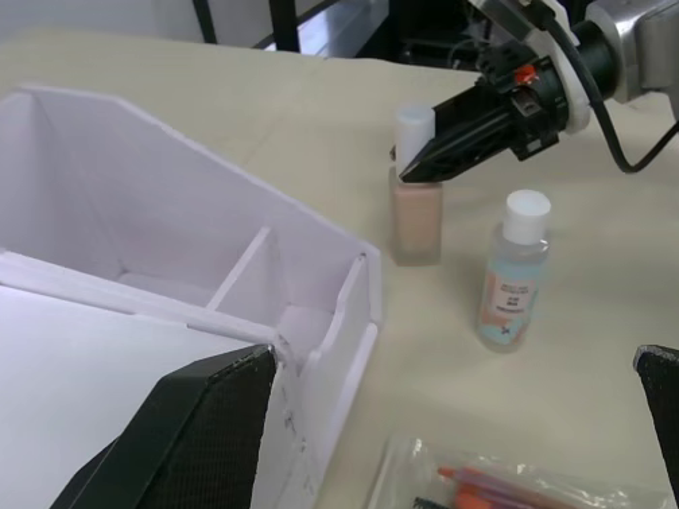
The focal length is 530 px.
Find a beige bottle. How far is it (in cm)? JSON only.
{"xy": [416, 202], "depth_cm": 35.0}
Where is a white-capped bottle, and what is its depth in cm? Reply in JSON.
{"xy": [519, 248], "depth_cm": 27.9}
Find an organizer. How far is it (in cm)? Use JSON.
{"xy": [111, 216], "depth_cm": 30.2}
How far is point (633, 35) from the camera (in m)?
0.31
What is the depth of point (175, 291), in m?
0.33
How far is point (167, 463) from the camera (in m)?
0.06
